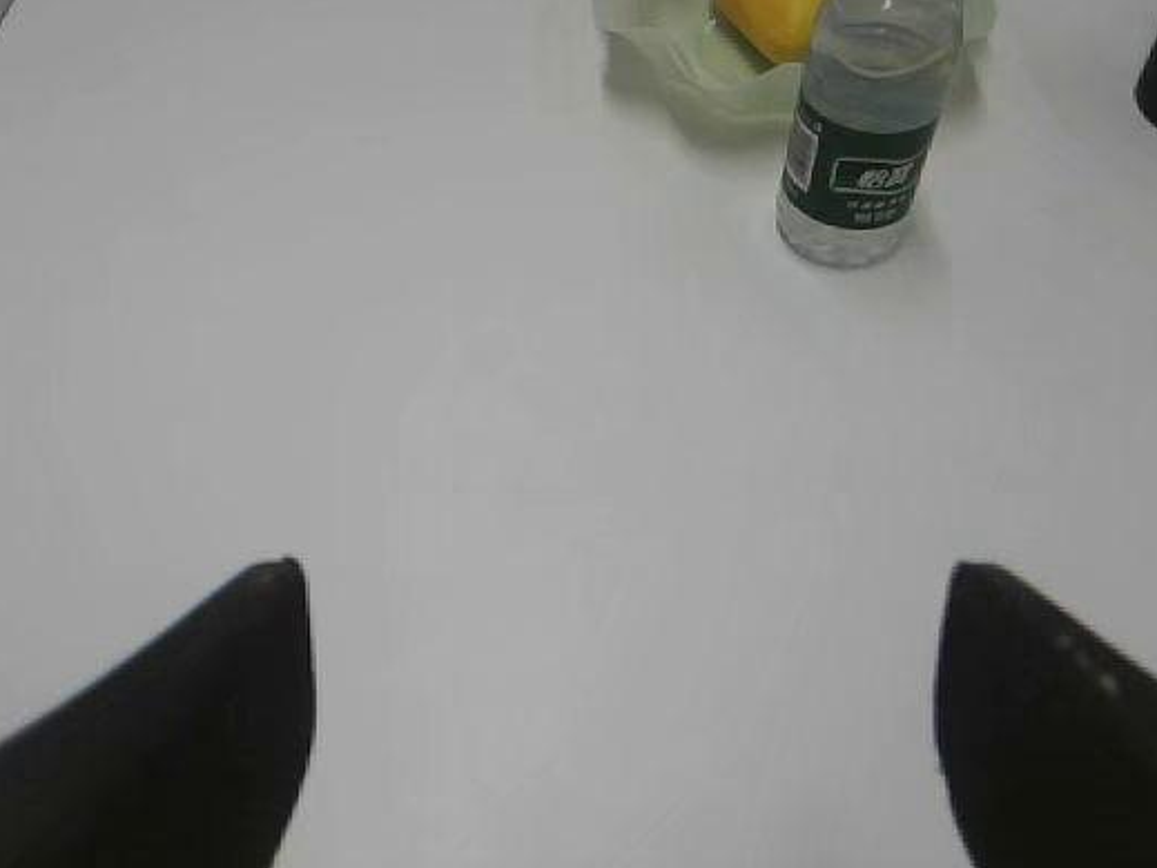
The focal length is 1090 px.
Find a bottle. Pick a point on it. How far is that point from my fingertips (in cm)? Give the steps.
Where the fingertips would meet: pixel (619, 672), depth: about 12.0 cm
Bottle: pixel (886, 52), depth: about 40.8 cm
Forward = object depth - fingertip depth = 40.8 - 12.0 = 28.8 cm
Right of the fingertips: about 10.5 cm
Down from the fingertips: about -14.5 cm
Distance = sqrt(forward^2 + right^2 + down^2) = sqrt(28.8^2 + 10.5^2 + (-14.5)^2) = 33.9 cm
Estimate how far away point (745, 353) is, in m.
0.45
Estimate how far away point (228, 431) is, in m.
0.42
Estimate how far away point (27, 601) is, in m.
0.37
